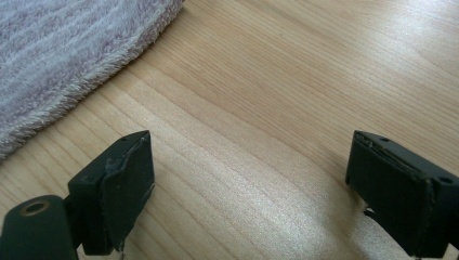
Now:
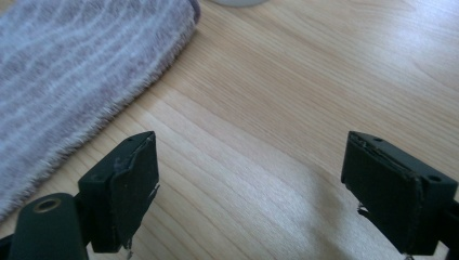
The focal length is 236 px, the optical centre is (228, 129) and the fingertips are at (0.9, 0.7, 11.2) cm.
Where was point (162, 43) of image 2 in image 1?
[144, 16]
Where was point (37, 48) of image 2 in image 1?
out of view
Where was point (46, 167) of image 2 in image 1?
out of view
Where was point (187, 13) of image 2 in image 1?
out of view
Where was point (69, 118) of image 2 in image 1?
[28, 94]
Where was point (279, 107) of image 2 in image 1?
[274, 91]
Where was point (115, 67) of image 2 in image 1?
[88, 40]
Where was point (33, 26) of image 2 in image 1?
out of view
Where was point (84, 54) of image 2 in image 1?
[53, 25]
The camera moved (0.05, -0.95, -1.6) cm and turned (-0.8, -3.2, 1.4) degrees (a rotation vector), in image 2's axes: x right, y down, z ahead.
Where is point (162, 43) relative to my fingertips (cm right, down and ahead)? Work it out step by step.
In image 1: (144, 16)
Lens distortion: small
Corrected for the turn = (144, 16) rotated by (0.8, 3.2, -1.4) degrees = (155, 16)
Disparity in y = 16 - 43 = -27 px
Pixels from centre = 16 - 129 = -113 px
Depth = (focal length * move down - pixels from centre * move ahead) / disparity = (236 * (-0.95) - (-113) * (-1.6)) / (-27) = (-224.2 - 180.8) / (-27) = -405 / (-27) = 15.0 cm
Right of the camera = (x - centre x) * depth / focal length = (162 - 228) * 15.0 / 236 = -4.2 cm
Down from the camera = (y - centre y) * depth / focal length = (43 - 129) * 15.0 / 236 = -5.5 cm
From the fingertips = (right, down, depth) - fingertips = (-4.2, -5.5, 15.0) - (0.9, 0.7, 11.2) = (-5.1, -6.2, 3.8) cm
Between the fingers? no
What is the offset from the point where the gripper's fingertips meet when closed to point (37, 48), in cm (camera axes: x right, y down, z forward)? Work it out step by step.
In image 1: out of view, so can't triangulate
Depth: about 15.3 cm
Right of the camera: about -12.6 cm
Down from the camera: about -5.3 cm
From the fingertips = (right, down, depth) - fingertips = (-12.6, -5.3, 15.3) - (0.9, 0.7, 11.2) = (-13.5, -6.0, 4.1) cm
Between the fingers? no
